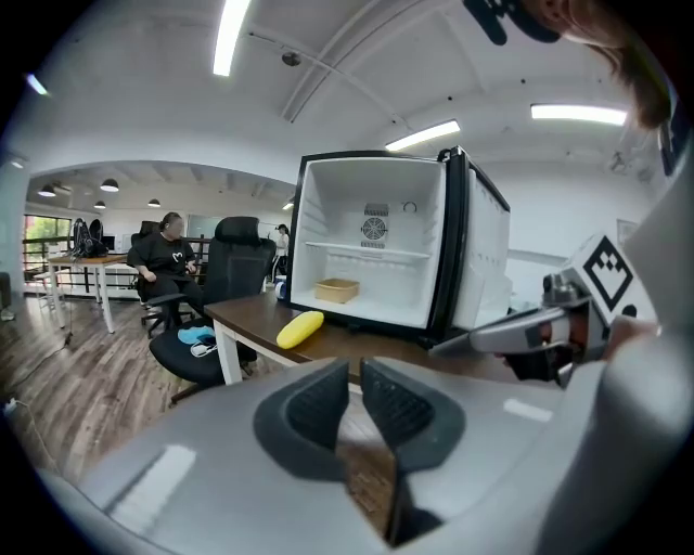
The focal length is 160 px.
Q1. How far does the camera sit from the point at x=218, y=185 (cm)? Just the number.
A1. 321.0

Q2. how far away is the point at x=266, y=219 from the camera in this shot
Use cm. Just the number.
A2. 422.7

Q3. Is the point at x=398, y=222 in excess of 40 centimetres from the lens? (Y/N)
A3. Y

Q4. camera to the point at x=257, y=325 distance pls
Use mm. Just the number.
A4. 385

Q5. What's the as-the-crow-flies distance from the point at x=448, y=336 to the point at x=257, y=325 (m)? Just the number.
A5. 0.475

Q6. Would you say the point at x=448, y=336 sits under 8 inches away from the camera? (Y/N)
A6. N

